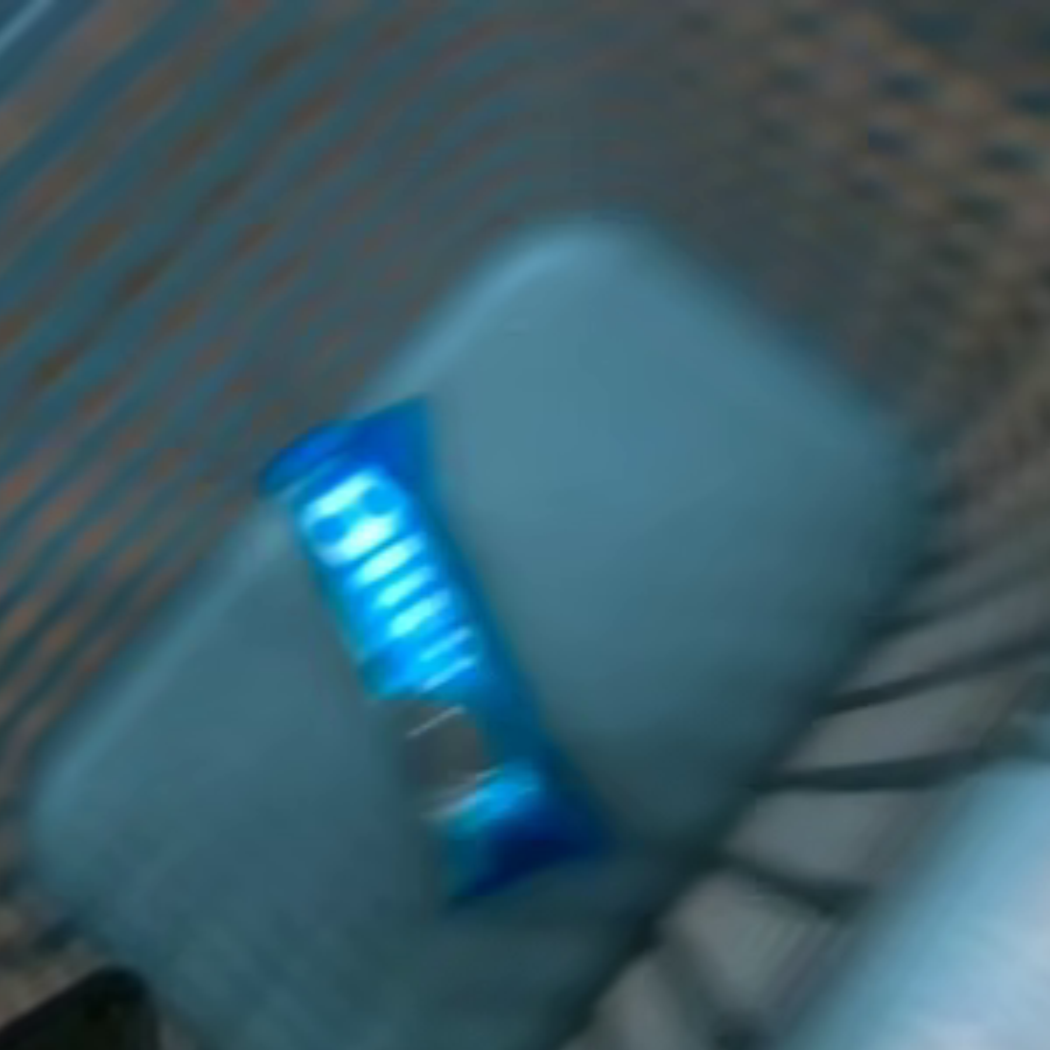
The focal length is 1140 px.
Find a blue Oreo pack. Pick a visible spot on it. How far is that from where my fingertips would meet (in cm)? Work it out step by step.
Where the fingertips would meet: at (637, 1036), depth ≈ 9.5 cm
Blue Oreo pack: at (509, 806), depth ≈ 43.7 cm
Ahead = object depth - fingertip depth = 43.7 - 9.5 = 34.2 cm
Right of the fingertips ≈ -5.3 cm
Down from the fingertips ≈ 3.3 cm
Distance = sqrt(ahead^2 + right^2 + down^2) = sqrt(34.2^2 + (-5.3)^2 + 3.3^2) = 34.8 cm
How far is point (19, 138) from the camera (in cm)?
27.8
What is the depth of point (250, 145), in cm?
34.1
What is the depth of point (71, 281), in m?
0.318
